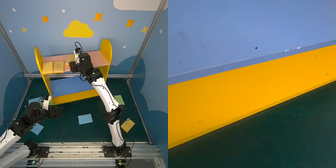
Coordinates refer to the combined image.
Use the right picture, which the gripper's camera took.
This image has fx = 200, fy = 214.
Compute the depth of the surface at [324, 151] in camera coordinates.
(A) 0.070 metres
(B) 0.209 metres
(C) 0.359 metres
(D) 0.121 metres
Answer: C
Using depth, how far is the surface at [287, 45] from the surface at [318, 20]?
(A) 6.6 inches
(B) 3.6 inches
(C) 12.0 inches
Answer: B
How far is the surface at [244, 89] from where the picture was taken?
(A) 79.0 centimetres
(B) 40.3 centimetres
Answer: B
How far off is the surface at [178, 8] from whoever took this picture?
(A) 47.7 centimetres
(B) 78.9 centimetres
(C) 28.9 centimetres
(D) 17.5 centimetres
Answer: C
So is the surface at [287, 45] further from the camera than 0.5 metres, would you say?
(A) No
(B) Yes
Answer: A
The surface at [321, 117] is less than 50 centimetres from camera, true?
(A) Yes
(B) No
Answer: A
